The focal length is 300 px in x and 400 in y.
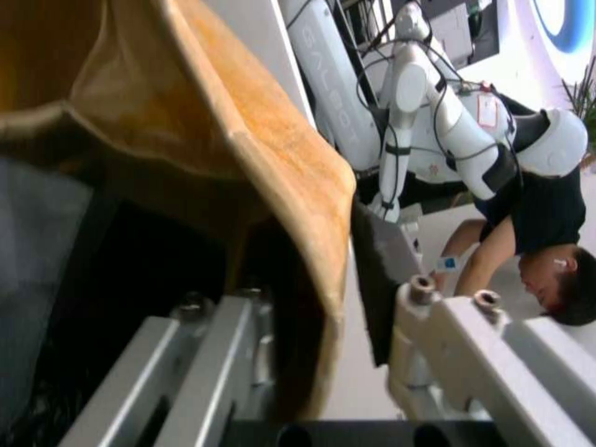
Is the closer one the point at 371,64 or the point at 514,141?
the point at 514,141

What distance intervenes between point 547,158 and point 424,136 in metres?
0.421

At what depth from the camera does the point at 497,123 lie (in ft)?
3.036

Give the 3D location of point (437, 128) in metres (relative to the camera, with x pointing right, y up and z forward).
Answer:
(0.392, 0.201, 0.843)

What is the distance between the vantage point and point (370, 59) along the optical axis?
1.123m

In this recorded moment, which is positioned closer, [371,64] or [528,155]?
[528,155]

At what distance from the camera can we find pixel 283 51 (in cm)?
58.9

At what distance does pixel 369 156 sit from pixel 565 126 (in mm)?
588

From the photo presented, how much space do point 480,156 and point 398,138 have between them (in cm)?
23.8

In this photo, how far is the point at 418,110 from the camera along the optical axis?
0.838m

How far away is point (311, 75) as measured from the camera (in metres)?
0.935

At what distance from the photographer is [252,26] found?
58.2 centimetres

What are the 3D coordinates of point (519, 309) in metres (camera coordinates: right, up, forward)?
(0.959, -0.277, 1.296)

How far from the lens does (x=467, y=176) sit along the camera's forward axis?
88.6cm

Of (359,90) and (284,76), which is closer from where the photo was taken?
(284,76)

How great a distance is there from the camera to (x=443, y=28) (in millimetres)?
2302

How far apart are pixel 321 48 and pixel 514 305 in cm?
117.0
